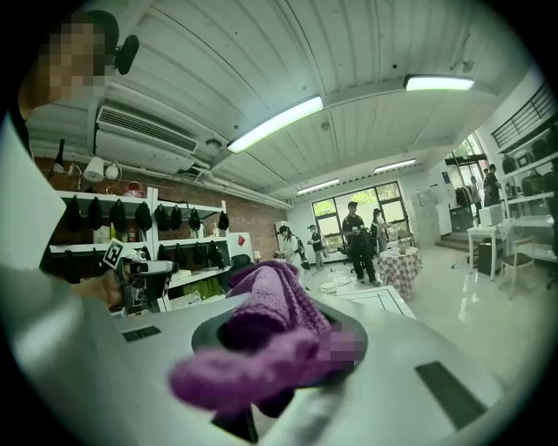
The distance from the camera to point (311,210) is 5.6 meters.
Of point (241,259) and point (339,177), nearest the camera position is point (241,259).
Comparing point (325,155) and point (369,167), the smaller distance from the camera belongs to point (325,155).
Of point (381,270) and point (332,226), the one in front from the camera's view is point (381,270).
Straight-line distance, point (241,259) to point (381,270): 2.3 meters.
